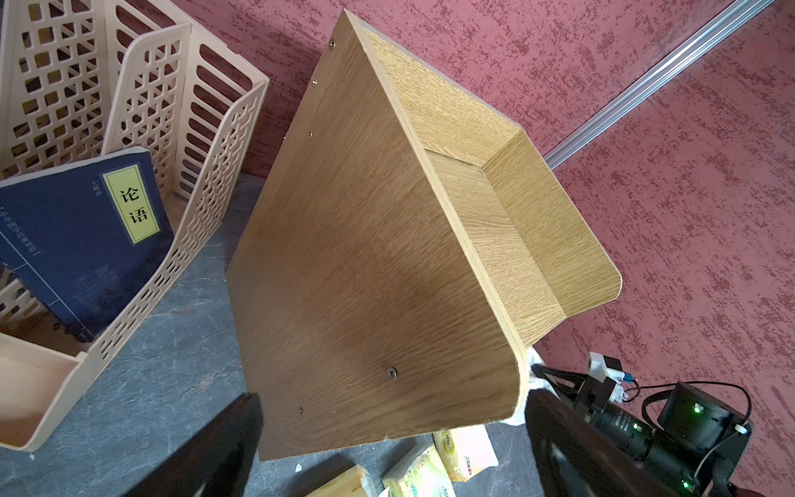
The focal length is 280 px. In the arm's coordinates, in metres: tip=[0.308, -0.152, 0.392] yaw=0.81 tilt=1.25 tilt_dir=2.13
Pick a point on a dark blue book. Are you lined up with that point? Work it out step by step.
Dark blue book: at (78, 249)
Where the gripper would land, going straight down: (203, 470)
Gap right in the image ~ -0.190 m
Gap up in the image ~ 0.157 m
Image right, in the arm's axes = (cos(yaw), sin(yaw)) = (cos(0.81), sin(0.81)) = (0.689, 0.724)
Image up, in the arm's axes = (-sin(yaw), cos(yaw)) = (-0.724, 0.689)
Move = gap right * image right + gap up * image up = -0.190 * (0.689, 0.724) + 0.157 * (-0.724, 0.689) = (-0.245, -0.029) m
New position = tip + move = (0.308, -0.152) + (-0.245, -0.029) = (0.063, -0.181) m
Length of the move = sqrt((-0.245)**2 + (-0.029)**2) = 0.247 m
Lined up (within 0.02 m)? 0.247 >= 0.02, so no
